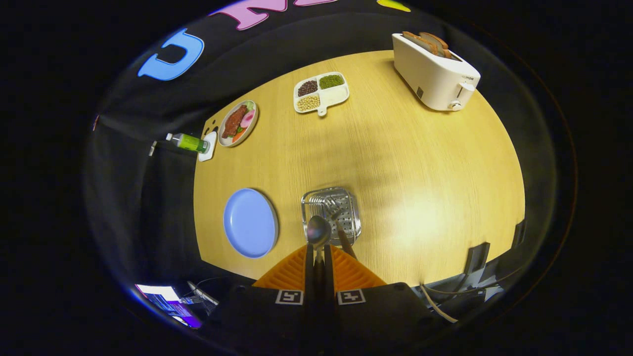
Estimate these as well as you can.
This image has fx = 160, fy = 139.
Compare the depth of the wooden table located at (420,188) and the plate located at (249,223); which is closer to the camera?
the wooden table
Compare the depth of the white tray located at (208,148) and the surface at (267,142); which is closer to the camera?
the surface at (267,142)
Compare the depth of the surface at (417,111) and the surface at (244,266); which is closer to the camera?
the surface at (417,111)
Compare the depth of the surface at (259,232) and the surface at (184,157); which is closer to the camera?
the surface at (259,232)
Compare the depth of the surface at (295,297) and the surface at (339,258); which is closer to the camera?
the surface at (295,297)
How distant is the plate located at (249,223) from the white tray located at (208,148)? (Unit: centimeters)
~45.2 cm
